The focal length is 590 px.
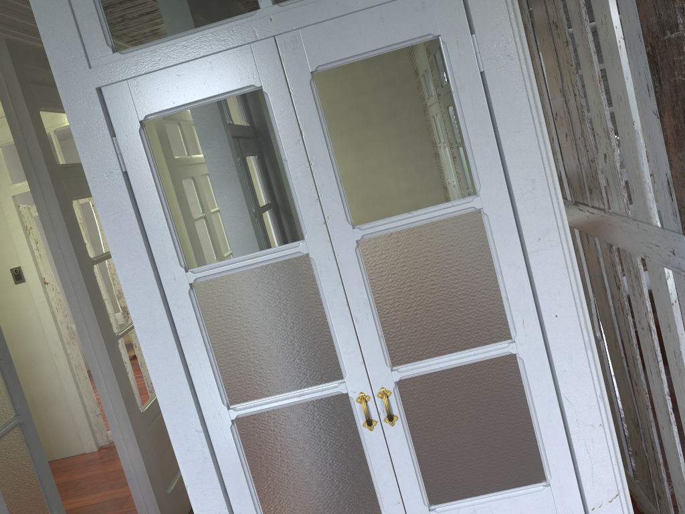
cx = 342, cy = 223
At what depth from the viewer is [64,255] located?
2.98 m

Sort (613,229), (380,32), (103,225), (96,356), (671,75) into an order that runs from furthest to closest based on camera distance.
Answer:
(96,356) → (613,229) → (103,225) → (380,32) → (671,75)

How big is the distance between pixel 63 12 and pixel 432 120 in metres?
1.06

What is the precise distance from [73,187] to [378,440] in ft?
7.52

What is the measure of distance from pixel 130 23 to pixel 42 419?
435 cm

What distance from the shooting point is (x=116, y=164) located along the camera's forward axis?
1676 mm

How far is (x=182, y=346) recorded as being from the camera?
1.75 m

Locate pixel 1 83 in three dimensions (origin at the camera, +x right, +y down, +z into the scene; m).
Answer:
(-1.66, -0.68, 2.88)

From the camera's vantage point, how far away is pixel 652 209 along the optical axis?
1702 millimetres

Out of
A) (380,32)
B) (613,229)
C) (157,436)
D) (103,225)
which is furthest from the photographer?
(157,436)

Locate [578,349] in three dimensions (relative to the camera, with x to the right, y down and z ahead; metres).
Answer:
(0.66, 0.35, 1.67)

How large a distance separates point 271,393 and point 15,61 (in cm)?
220

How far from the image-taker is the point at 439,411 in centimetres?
175

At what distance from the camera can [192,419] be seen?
177cm

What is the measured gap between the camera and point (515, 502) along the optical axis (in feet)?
5.75

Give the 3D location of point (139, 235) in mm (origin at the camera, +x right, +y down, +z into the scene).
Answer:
(-583, 35, 1700)

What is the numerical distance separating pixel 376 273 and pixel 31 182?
2.08 meters

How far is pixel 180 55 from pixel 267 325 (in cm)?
80

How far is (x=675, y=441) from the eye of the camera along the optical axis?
1.97 metres

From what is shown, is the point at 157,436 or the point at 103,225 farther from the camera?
the point at 157,436

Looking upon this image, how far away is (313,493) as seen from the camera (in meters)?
1.80

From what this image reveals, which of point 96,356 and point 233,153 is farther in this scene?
point 96,356
